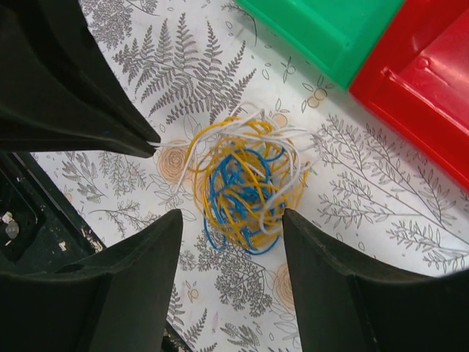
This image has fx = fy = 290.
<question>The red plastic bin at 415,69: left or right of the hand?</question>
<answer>Right.</answer>
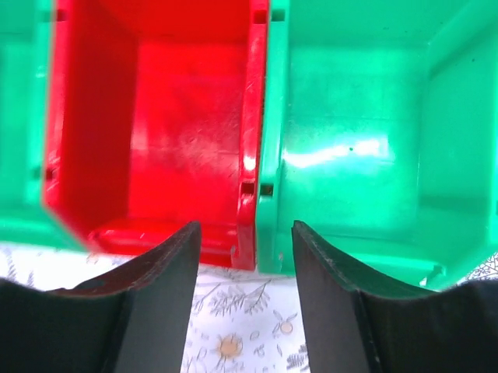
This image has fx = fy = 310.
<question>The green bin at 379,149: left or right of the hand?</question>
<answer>Right.</answer>
